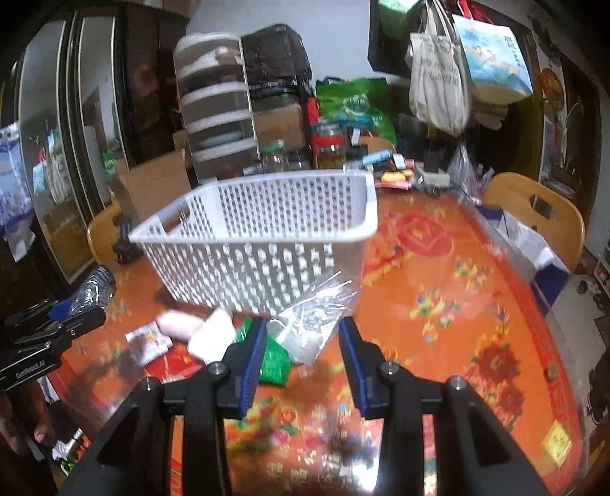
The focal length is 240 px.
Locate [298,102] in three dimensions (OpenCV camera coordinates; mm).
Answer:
(-16, -755, 920)

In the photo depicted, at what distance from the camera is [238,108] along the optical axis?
59.8 centimetres

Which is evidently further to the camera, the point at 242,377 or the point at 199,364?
the point at 199,364

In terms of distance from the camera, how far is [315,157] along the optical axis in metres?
0.66

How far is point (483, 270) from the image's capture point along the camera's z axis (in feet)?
0.95

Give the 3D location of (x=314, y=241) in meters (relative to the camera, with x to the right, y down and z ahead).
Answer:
(0.009, -0.016, 0.176)

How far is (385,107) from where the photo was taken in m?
0.92

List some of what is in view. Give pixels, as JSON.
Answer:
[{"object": "clear plastic bag", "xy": [313, 317]}]

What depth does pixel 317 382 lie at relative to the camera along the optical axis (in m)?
0.20

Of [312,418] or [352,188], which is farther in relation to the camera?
[352,188]

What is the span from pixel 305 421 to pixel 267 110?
114.3 cm

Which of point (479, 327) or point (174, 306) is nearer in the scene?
point (479, 327)

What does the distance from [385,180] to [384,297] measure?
0.41 m

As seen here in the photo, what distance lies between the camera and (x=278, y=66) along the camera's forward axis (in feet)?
2.69

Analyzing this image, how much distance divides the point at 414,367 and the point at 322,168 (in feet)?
1.97

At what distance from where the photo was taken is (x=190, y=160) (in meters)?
0.69

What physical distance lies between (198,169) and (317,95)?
0.77m

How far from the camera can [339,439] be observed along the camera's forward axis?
154mm
